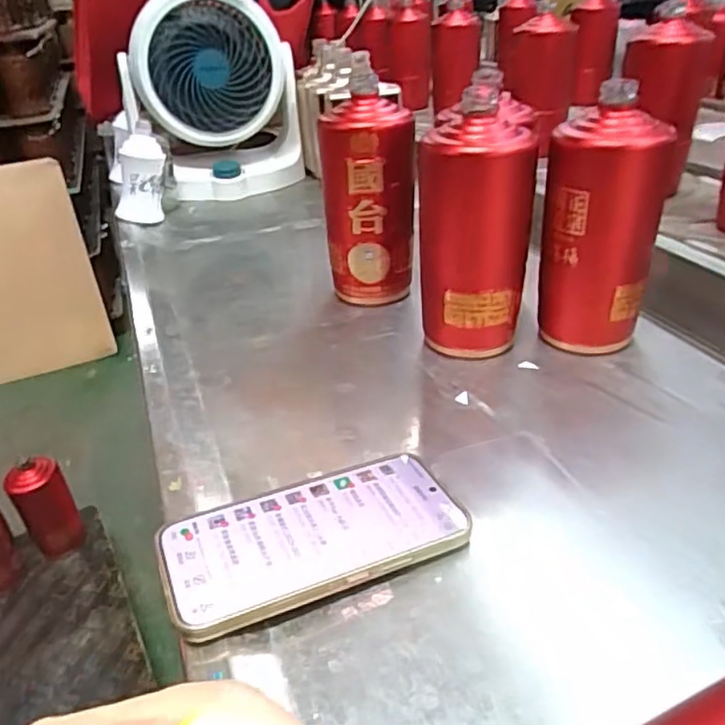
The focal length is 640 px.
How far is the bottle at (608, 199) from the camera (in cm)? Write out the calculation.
Edge pixels: (625, 78), (571, 352)
True size ≈ 21.0 cm
Apparent size = √((625 - 571)² + (352 - 78)²) = 279 px
Distance from the camera = focal length × true size / apparent size = 640 × 21.0 / 279 = 48.2 cm
